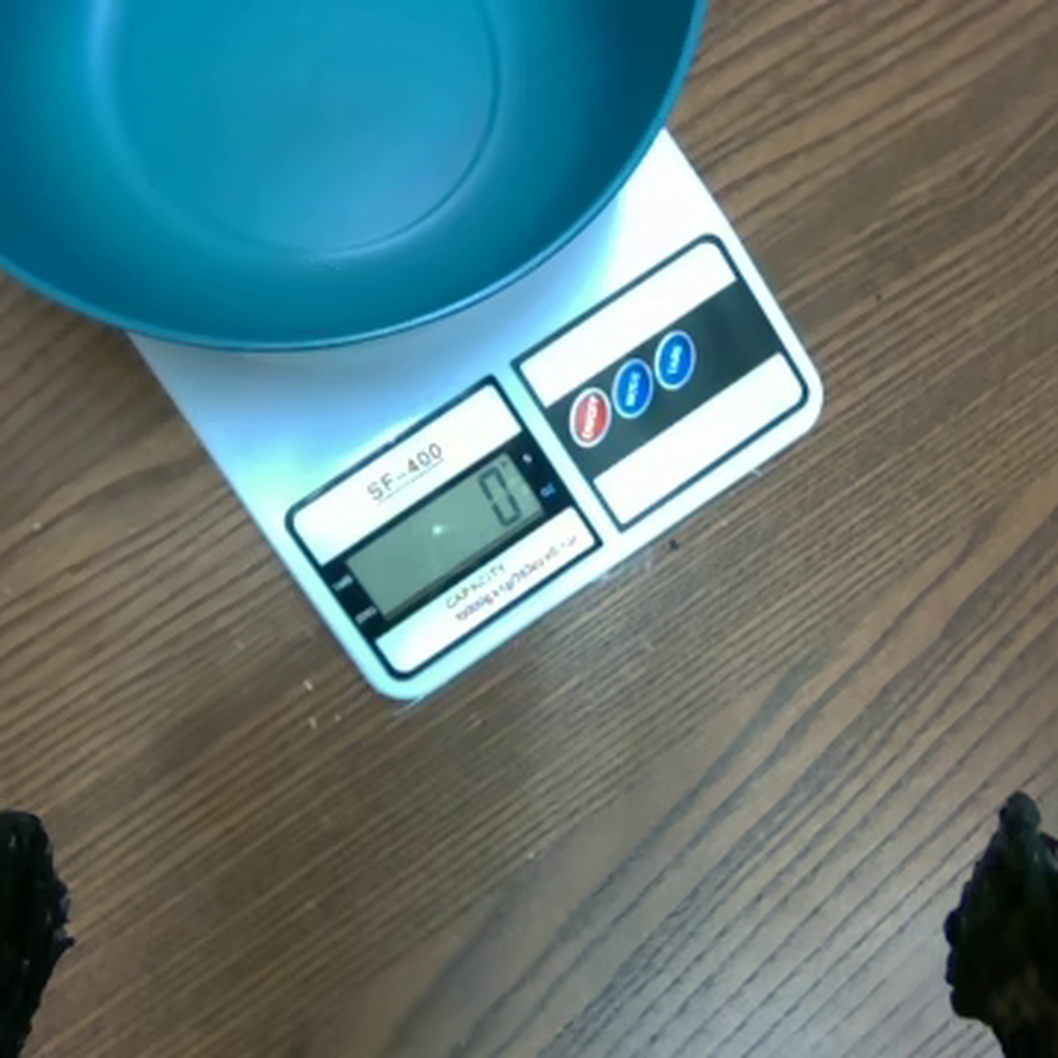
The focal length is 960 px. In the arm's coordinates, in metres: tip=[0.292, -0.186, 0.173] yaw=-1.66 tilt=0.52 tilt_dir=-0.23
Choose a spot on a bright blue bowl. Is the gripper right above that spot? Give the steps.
Bright blue bowl: at (263, 148)
Spot straight below the gripper: (473, 687)
Gap right in the image ≈ -0.055 m
Gap up in the image ≈ 0.136 m
Image right, in the arm's axes = (cos(yaw), sin(yaw)) = (cos(-1.66), sin(-1.66)) = (-0.089, -0.996)
Image up, in the arm's axes = (-sin(yaw), cos(yaw)) = (0.996, -0.089)
Move = gap right * image right + gap up * image up = -0.055 * (-0.089, -0.996) + 0.136 * (0.996, -0.089) = (0.140, 0.043) m
Goal = tip + move = (0.292, -0.186) + (0.140, 0.043) = (0.432, -0.143) m
Length of the move = sqrt(0.140^2 + 0.043^2) = 0.146 m
Lined up (within 0.02 m)? 0.146 >= 0.02, so no
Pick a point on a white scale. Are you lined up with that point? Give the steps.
White scale: at (465, 504)
Spot straight below the gripper: (473, 687)
Gap right in the image ≈ -0.002 m
Gap up in the image ≈ 0.050 m
Image right, in the arm's axes = (cos(yaw), sin(yaw)) = (cos(-1.66), sin(-1.66)) = (-0.089, -0.996)
Image up, in the arm's axes = (-sin(yaw), cos(yaw)) = (0.996, -0.089)
Move = gap right * image right + gap up * image up = -0.002 * (-0.089, -0.996) + 0.050 * (0.996, -0.089) = (0.050, -0.002) m
Goal = tip + move = (0.292, -0.186) + (0.050, -0.002) = (0.342, -0.188) m
Length of the move = sqrt(0.050^2 + (-0.002)^2) = 0.050 m
Lined up (within 0.02 m)? 0.050 >= 0.02, so no
